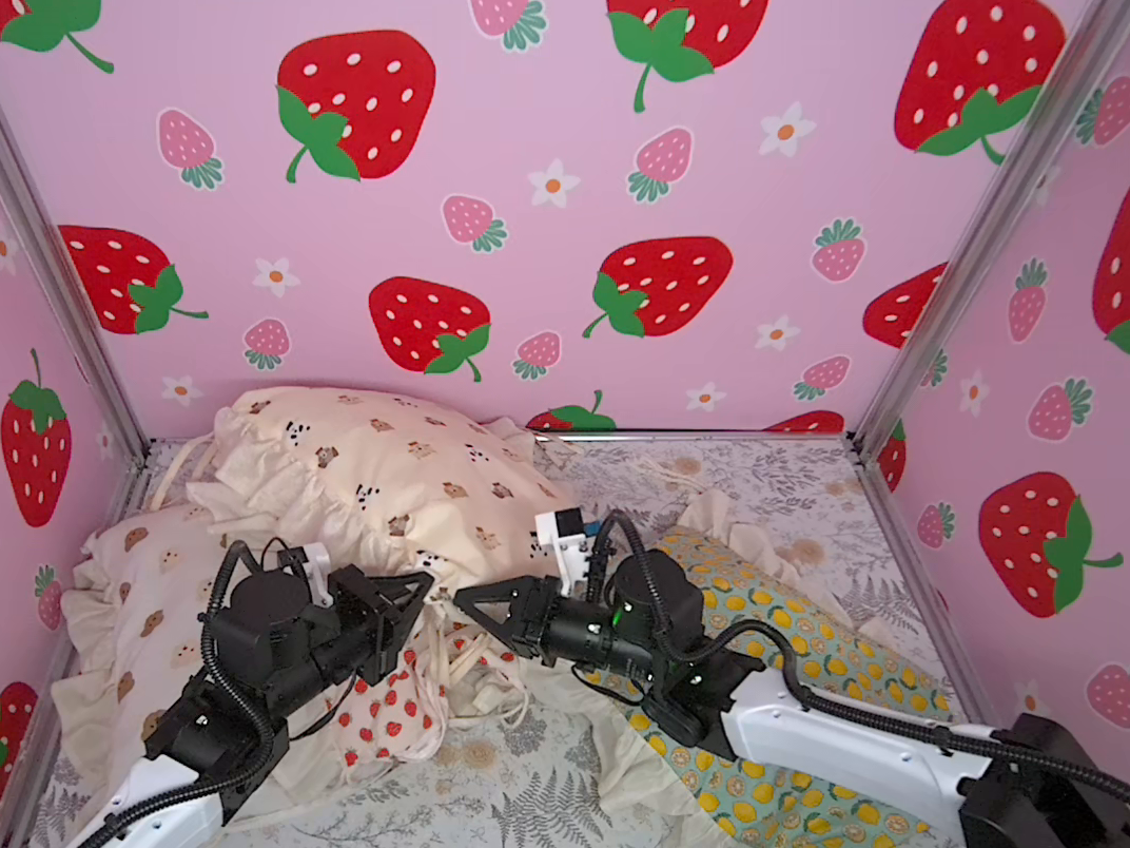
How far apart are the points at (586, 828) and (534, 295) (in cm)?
70.7
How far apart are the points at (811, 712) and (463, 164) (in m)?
0.739
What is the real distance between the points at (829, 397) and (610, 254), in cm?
45.6
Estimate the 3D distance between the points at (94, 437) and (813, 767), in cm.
106.4
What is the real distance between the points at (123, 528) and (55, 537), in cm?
9.9
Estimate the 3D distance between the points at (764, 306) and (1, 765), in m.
1.168
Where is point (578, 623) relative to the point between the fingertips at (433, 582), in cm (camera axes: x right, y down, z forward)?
13.1, 3.2, -5.5
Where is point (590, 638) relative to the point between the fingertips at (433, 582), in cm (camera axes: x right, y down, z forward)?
14.1, 4.4, -6.1
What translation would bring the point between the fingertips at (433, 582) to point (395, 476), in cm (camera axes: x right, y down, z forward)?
-4.7, -10.9, 12.0
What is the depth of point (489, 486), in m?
0.902
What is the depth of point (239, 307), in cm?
109.0
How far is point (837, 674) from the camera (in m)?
0.851
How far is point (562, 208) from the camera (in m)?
0.989
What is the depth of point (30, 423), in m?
0.991
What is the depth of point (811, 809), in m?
0.807
